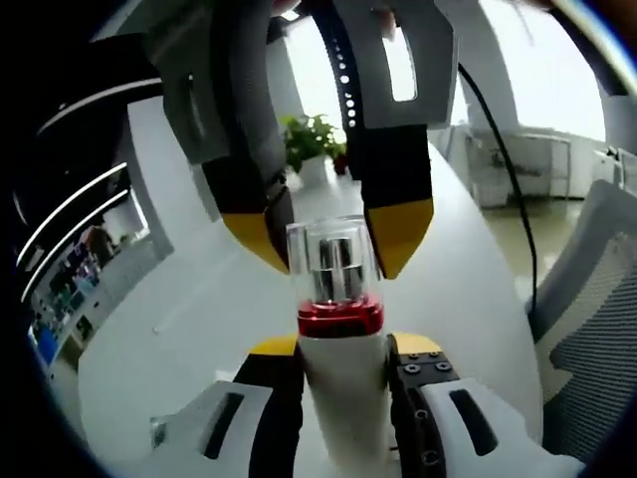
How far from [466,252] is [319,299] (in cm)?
27.4

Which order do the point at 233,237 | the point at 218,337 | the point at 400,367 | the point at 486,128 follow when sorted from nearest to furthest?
the point at 400,367, the point at 218,337, the point at 233,237, the point at 486,128

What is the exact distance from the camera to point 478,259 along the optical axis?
0.821 ft

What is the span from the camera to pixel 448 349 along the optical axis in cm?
16.3

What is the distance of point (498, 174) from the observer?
152.5 cm

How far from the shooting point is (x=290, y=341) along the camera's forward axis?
9.4 centimetres

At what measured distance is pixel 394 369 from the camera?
7.3cm

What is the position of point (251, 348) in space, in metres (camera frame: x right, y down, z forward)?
(-0.110, 0.130, 0.227)

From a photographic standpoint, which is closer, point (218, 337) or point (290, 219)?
point (290, 219)

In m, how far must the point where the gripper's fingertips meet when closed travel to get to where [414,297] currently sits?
0.145

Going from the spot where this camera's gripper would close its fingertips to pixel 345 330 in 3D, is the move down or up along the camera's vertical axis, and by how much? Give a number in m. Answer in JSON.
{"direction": "up", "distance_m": 0.019}

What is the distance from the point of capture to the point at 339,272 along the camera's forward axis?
0.248ft

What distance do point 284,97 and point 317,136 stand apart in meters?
1.767

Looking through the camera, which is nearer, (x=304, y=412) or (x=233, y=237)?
(x=304, y=412)

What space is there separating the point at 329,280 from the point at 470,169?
2.132 meters

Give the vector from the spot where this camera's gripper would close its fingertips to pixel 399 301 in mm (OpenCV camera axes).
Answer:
(75, 16, 113)

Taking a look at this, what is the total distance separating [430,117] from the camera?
0.041 meters

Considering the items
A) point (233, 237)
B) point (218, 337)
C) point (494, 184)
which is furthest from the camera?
point (494, 184)

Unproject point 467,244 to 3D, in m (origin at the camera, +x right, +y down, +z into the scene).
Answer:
(0.200, -0.001, 0.284)

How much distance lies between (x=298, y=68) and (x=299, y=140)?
180.5 cm

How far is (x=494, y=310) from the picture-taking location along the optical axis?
0.175 metres

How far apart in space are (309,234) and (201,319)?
1.144ft

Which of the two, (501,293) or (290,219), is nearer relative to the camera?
(290,219)

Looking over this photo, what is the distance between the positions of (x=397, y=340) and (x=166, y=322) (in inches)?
18.10

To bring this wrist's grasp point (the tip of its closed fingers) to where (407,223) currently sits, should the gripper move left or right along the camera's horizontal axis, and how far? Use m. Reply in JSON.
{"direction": "right", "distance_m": 0.024}

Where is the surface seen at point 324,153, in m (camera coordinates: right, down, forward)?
(-0.061, -0.410, 0.888)

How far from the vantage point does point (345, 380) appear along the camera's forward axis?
7.4cm
